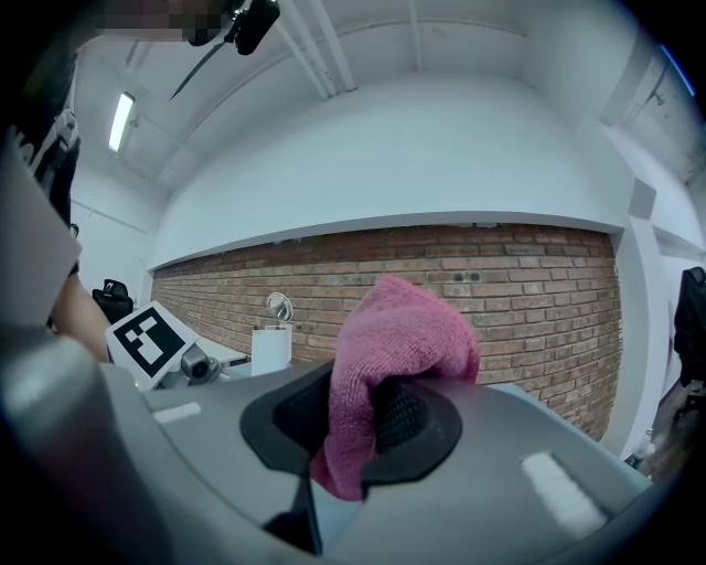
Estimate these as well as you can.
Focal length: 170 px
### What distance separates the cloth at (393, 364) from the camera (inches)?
The distance from the camera to the cloth at (393, 364) is 2.9 inches.

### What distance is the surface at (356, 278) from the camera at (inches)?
The distance from the camera to the surface at (356, 278) is 29.3 inches.

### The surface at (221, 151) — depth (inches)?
From the look of it, the surface at (221, 151) is 55.8 inches from the camera.

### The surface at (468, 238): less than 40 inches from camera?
yes

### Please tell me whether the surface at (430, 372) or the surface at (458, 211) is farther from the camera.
Between the surface at (430, 372) and the surface at (458, 211), the more distant from the lens is the surface at (458, 211).

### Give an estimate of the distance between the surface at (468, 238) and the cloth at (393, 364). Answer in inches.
Between the surface at (468, 238) and the cloth at (393, 364), the distance is 29.9 inches.

